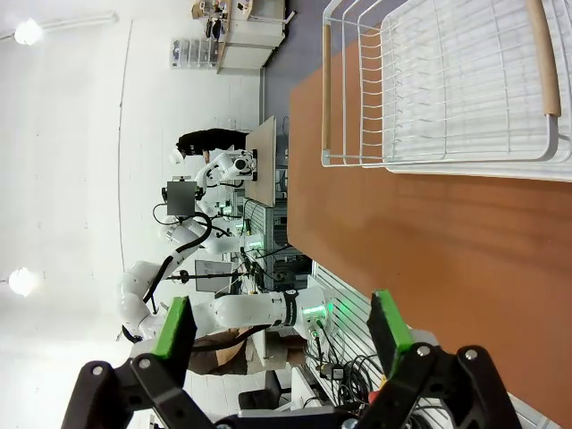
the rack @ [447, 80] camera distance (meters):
0.42
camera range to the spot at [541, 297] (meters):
0.28
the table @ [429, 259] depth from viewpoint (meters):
0.49
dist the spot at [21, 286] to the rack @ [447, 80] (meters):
4.08
